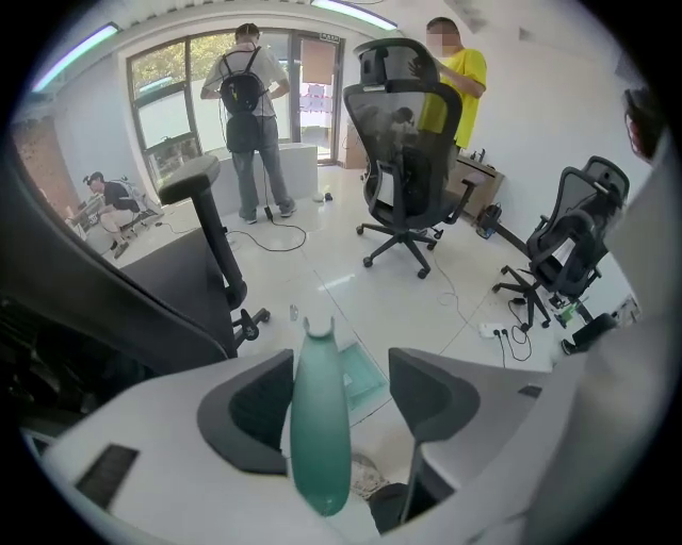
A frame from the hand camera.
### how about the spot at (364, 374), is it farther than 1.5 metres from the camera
no

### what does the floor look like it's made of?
Glossy white tile

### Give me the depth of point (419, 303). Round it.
1.3 metres

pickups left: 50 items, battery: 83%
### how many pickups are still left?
There are 50 items left to pick up.

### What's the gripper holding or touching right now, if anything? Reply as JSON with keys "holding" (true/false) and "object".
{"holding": true, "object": "long teal piece with a small forked end"}

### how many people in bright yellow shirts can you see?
Just one

